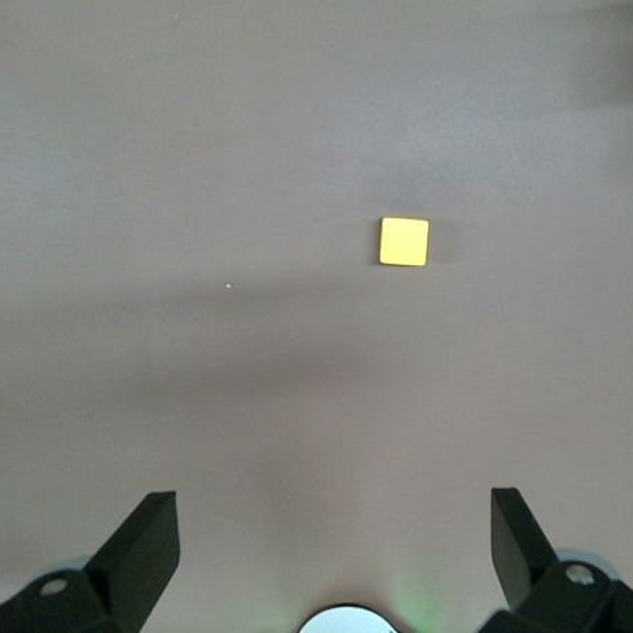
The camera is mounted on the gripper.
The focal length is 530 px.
[request] Are my finger tips less than 90 centimetres off from the yellow block @ (403, 240)?
(A) Yes
(B) No
[reply] (A) Yes
